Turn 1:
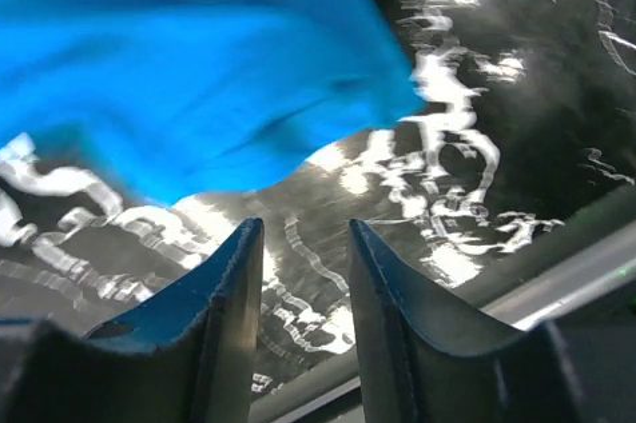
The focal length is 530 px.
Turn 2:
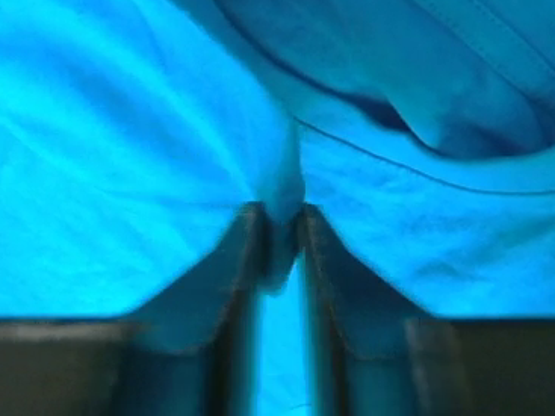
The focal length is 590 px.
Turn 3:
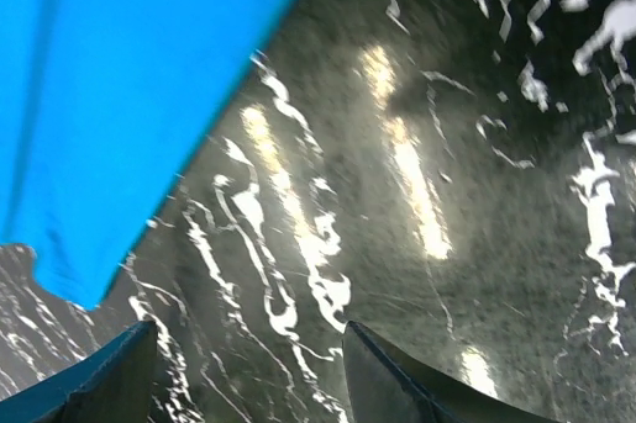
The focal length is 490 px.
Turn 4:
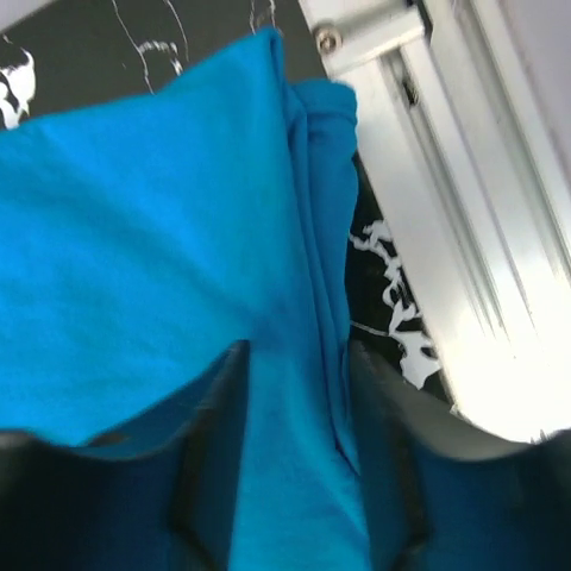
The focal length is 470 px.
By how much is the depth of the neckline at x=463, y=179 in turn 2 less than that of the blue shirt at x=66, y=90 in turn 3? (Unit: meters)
0.083 m
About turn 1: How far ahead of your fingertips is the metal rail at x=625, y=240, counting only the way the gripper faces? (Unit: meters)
~0.049 m
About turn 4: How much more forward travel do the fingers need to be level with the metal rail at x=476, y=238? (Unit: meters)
~0.038 m
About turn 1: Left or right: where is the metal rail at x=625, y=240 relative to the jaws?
Right
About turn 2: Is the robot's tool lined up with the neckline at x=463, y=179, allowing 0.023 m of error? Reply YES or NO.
NO
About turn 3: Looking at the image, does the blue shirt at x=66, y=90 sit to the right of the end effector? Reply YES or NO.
NO
